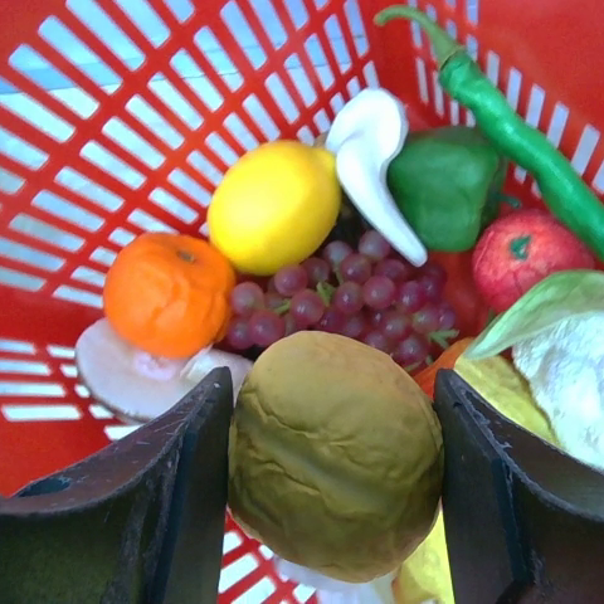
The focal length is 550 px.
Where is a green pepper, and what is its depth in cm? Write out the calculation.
Location: (571, 200)
Edges: (558, 218), (588, 188)
Apparent size = sqrt((588 - 558)^2 + (218 - 188)^2) = 42 px
True size ≈ 2.1 cm
Distance from the camera = focal length * true size / apparent size = 550 * 2.1 / 42 = 27.5 cm
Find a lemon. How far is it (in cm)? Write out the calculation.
Location: (274, 204)
Edges: (226, 256), (329, 152)
Apparent size = sqrt((329 - 226)^2 + (256 - 152)^2) = 146 px
True size ≈ 8.1 cm
Distance from the camera = focal length * true size / apparent size = 550 * 8.1 / 146 = 30.5 cm
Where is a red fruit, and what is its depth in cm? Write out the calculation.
Location: (526, 248)
Edges: (474, 277), (570, 231)
Apparent size = sqrt((570 - 474)^2 + (277 - 231)^2) = 106 px
True size ≈ 5.5 cm
Distance from the camera = focal length * true size / apparent size = 550 * 5.5 / 106 = 28.5 cm
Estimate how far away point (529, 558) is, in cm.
6.9
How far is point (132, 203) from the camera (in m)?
0.29
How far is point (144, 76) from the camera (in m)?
0.24
